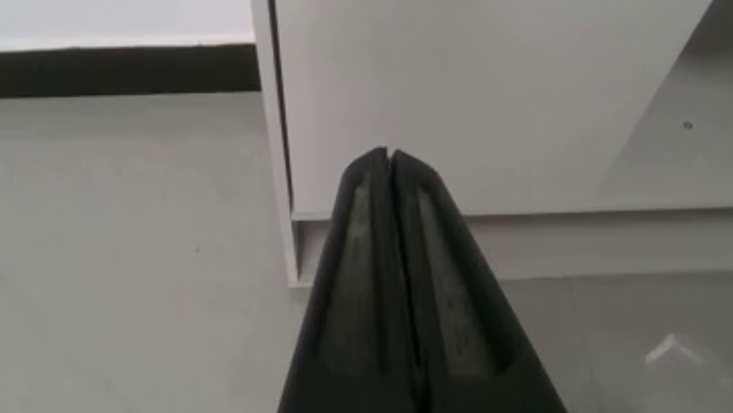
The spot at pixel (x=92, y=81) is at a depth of 64 centimetres.
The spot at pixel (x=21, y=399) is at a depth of 49 centimetres.
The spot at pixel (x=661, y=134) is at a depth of 50 centimetres.
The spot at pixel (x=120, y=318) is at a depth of 53 centimetres.
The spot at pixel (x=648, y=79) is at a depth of 36 centimetres.
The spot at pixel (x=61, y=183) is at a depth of 60 centimetres.
